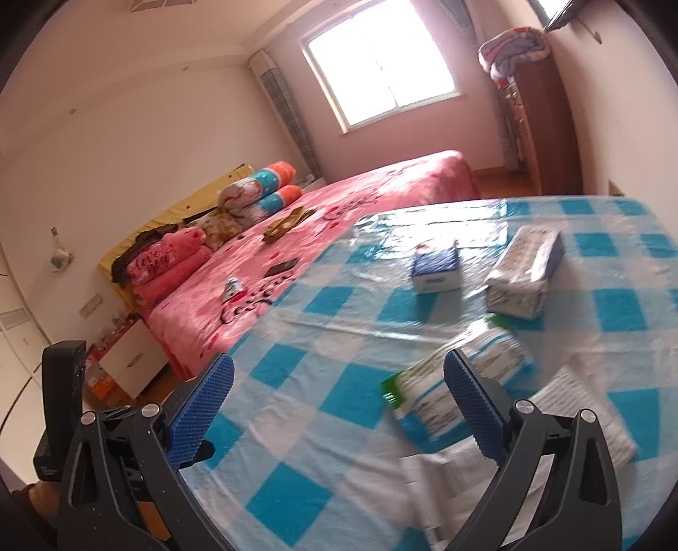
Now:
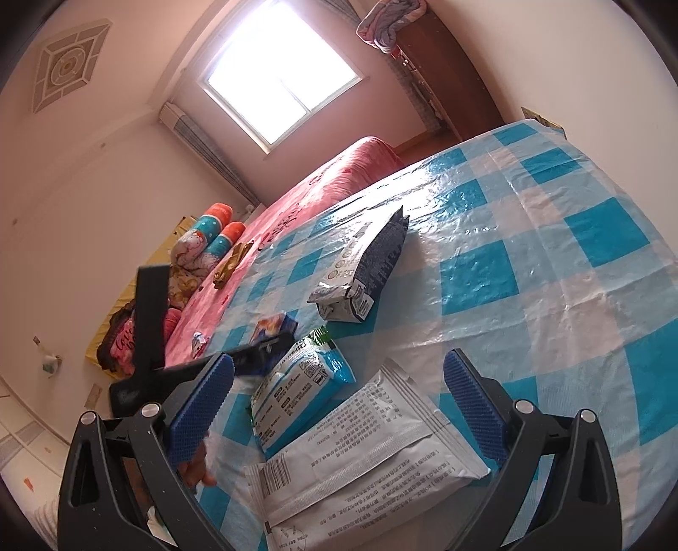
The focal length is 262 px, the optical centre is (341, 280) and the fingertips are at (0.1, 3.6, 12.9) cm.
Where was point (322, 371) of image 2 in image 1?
[522, 355]
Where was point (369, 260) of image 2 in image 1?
[549, 266]
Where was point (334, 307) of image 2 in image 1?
[511, 298]
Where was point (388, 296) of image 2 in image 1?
[553, 304]
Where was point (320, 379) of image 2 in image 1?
[519, 363]
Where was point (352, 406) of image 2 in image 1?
[556, 392]
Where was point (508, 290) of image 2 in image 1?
[641, 326]
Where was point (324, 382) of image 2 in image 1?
[519, 367]
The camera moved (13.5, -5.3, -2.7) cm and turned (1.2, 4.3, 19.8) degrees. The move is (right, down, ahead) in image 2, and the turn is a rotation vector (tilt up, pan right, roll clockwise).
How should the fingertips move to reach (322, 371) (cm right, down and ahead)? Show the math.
In image 1: (522, 355)
Lens distortion: too large to triangulate
Depth by eye ≈ 17.4 cm
Right of the camera ≈ -1.3 cm
Down from the camera ≈ 6.3 cm
Offset = (right, down, depth) − fingertips = (-1.3, 6.3, 17.4) − (0.1, 3.6, 12.9) = (-1.4, 2.7, 4.5) cm
Would closing now pinch that exact spot? no
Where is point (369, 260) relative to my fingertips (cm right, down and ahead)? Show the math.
In image 1: (549, 266)
Lens distortion: too large to triangulate
Depth by eye ≈ 22.2 cm
Right of the camera = (x − centre x) × depth / focal length = (369 − 341) × 22.2 / 262 = 2.4 cm
Down from the camera = (y − centre y) × depth / focal length = (260 − 280) × 22.2 / 262 = -1.7 cm
Offset = (right, down, depth) − fingertips = (2.4, -1.7, 22.2) − (0.1, 3.6, 12.9) = (2.3, -5.3, 9.3) cm
Would closing now pinch that exact spot? no
